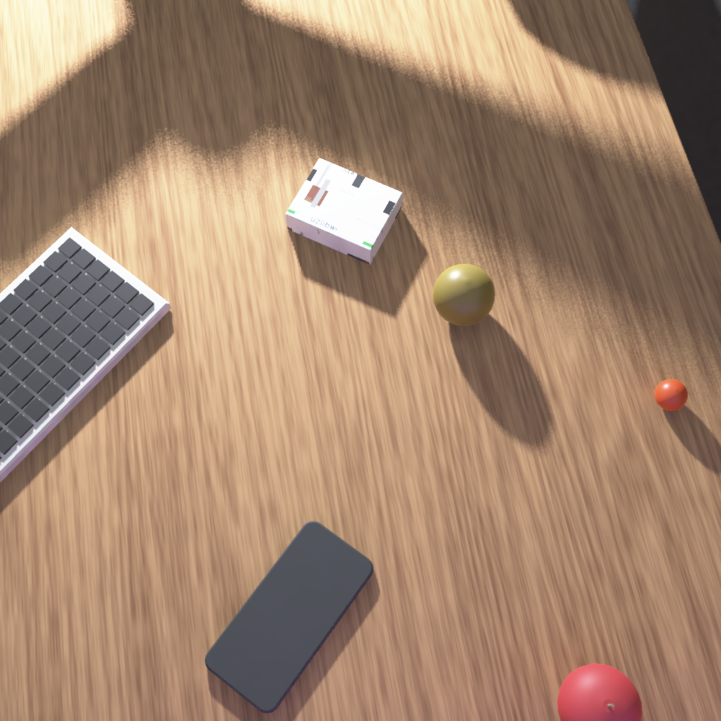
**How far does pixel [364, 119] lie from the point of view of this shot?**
About 937 millimeters.

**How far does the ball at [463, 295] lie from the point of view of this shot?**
About 799 millimeters.

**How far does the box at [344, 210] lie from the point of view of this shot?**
About 862 millimeters.

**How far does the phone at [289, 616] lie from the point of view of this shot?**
About 738 millimeters.

